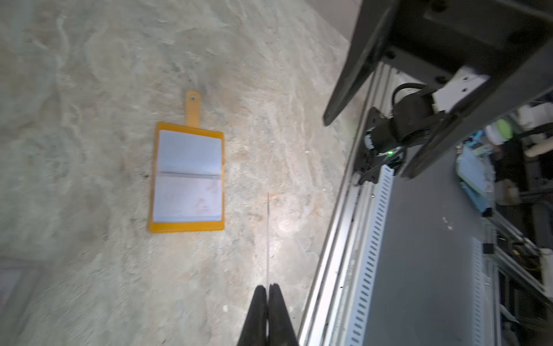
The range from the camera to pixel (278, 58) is 44.3 cm.
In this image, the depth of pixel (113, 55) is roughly 30.7 cm.
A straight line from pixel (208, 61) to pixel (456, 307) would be 77.8 cm long.
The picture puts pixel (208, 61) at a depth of 37.1 cm.
